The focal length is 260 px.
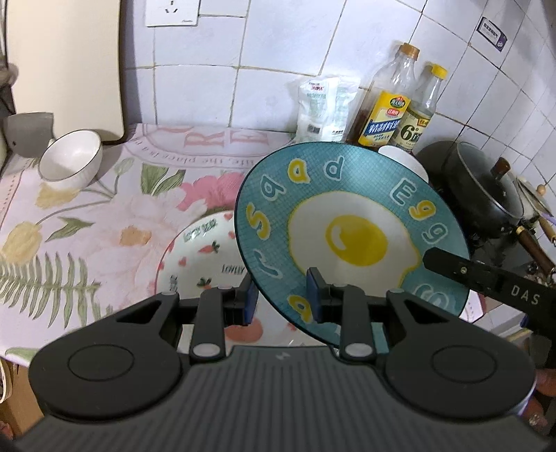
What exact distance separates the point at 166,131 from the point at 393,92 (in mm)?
430

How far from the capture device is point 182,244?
28.3cm

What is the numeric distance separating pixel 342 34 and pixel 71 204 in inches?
20.73

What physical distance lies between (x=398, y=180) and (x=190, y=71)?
1.240ft

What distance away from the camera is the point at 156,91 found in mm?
398

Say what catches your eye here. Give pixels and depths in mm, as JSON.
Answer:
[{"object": "black lidded pot", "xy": [483, 191], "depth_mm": 417}, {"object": "white bowl", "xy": [71, 160], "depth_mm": 332}, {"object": "white packet", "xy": [321, 104], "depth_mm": 436}]

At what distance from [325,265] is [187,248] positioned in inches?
6.85

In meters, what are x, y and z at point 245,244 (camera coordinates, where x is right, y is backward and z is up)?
(-0.021, -0.157, -0.017)

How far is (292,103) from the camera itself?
1.555ft

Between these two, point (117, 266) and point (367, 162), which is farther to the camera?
point (117, 266)

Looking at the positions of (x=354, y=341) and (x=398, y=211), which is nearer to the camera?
(x=354, y=341)

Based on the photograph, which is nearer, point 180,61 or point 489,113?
point 180,61

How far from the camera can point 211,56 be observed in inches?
14.51

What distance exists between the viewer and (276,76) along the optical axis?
42.1 cm

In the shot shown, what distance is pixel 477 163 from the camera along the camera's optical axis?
483 mm

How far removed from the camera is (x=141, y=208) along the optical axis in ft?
1.108

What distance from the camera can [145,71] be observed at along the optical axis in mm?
359

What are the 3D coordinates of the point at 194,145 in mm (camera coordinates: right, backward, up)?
(-152, -435, 125)
